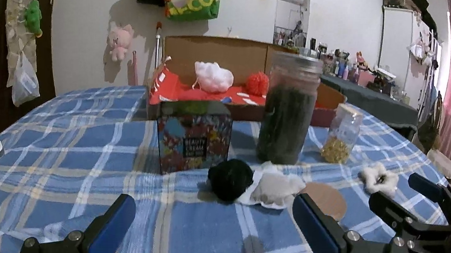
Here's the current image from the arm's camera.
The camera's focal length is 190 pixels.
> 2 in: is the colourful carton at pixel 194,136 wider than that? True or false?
true
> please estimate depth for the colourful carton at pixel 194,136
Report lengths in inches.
around 6.8 in
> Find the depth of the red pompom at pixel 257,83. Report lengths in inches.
around 17.8 in
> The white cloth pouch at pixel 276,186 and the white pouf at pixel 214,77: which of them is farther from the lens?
the white pouf
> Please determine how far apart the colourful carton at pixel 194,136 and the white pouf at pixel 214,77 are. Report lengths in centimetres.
around 27.8 cm
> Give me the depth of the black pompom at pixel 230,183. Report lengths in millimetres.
around 152 mm
